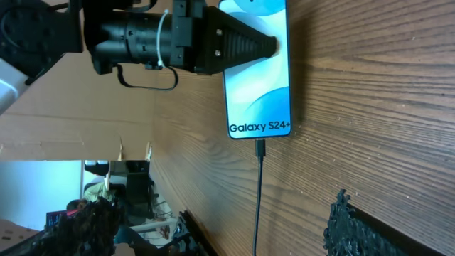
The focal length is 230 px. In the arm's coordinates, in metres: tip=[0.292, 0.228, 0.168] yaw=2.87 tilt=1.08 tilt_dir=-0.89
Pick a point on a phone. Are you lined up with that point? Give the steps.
Phone: pixel (258, 79)
Spot straight below the gripper: (404, 182)
Offset right in the picture ≈ -0.109 m
Offset up in the picture ≈ 0.106 m
Picture right, in the arm's axes = (cos(yaw), sin(yaw)) = (cos(2.87), sin(2.87)) = (-0.963, 0.268)
Picture up, in the arm's axes = (-sin(yaw), cos(yaw)) = (-0.268, -0.963)
Move = offset right × picture right + offset up × picture up = -0.109 × (-0.963, 0.268) + 0.106 × (-0.268, -0.963) = (0.077, -0.131) m
New position = tip + move = (0.292, 0.228) + (0.077, -0.131) = (0.369, 0.097) m
Distance to move = √(0.077² + (-0.131)²) = 0.152 m
Lined up (within 0.02 m)? 0.152 ≥ 0.02, so no
